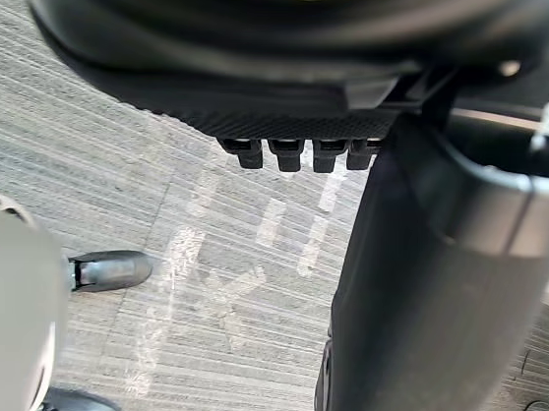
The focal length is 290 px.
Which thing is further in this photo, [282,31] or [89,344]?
[89,344]

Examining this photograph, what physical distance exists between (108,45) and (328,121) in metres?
0.039

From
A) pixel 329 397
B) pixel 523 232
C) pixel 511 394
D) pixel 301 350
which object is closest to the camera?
pixel 523 232

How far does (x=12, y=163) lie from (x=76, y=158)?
0.296 ft

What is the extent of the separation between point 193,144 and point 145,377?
463 millimetres

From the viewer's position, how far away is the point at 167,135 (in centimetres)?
61.6

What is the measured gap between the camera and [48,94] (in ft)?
1.815

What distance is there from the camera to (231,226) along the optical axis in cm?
64.7

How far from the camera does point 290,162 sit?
5.54 inches

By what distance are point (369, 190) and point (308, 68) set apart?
0.026m

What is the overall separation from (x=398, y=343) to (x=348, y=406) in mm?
24

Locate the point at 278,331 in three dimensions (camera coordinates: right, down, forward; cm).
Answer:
(1.2, 29.0, 66.1)

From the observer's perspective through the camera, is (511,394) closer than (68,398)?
No

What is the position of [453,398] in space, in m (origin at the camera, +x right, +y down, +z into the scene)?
(0.032, 0.034, 0.048)

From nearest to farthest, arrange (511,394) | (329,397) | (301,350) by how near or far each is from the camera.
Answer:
(329,397), (301,350), (511,394)

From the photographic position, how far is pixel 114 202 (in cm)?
57.4

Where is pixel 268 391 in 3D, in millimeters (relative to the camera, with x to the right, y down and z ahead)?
(-13, 415, 638)

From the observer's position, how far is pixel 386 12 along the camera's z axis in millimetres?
38

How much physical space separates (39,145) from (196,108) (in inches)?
24.44

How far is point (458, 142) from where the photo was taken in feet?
0.141

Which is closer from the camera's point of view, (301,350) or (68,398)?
(68,398)

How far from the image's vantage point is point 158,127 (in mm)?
611

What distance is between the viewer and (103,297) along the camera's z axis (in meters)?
0.556
